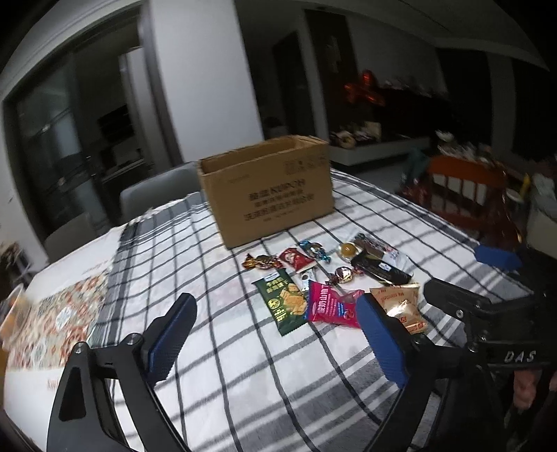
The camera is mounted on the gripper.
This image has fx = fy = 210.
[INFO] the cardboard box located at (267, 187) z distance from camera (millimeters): 354
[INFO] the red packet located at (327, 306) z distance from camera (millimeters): 224
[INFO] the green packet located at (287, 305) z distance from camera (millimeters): 253
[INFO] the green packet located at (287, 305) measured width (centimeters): 4.5
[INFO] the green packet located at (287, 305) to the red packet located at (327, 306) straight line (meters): 0.052
